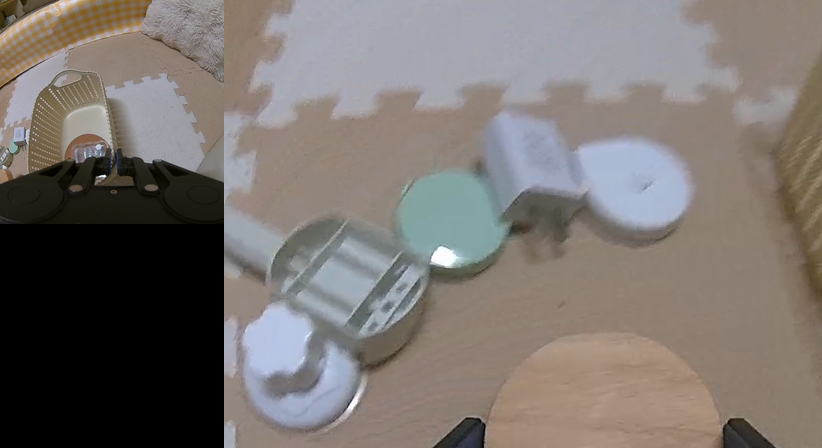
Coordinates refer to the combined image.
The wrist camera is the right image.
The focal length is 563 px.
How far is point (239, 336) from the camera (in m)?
0.202
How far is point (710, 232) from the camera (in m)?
0.275
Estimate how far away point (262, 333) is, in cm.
17.3
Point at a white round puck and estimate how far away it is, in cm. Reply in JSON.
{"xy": [636, 191], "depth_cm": 25.6}
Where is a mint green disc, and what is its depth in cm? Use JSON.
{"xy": [452, 225], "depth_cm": 23.1}
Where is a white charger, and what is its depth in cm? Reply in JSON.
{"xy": [530, 168], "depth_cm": 22.9}
